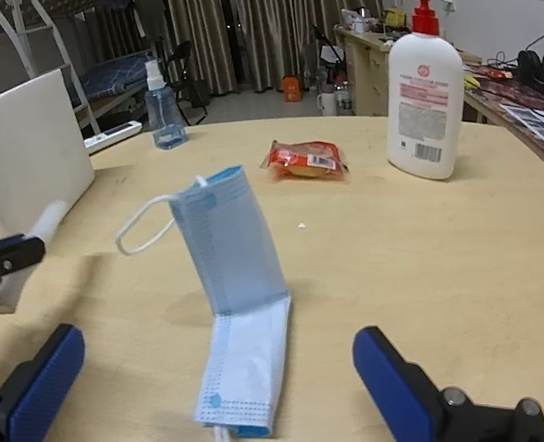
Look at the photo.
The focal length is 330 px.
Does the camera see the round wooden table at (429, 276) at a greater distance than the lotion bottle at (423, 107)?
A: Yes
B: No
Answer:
B
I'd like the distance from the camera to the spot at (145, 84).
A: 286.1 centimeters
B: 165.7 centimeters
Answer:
A
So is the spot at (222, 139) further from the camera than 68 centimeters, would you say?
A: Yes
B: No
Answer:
B
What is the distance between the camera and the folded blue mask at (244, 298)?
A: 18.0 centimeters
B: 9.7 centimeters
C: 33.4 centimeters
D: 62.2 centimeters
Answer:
A
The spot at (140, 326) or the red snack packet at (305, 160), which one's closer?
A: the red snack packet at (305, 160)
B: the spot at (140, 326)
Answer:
B
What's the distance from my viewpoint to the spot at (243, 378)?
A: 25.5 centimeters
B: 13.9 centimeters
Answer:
B
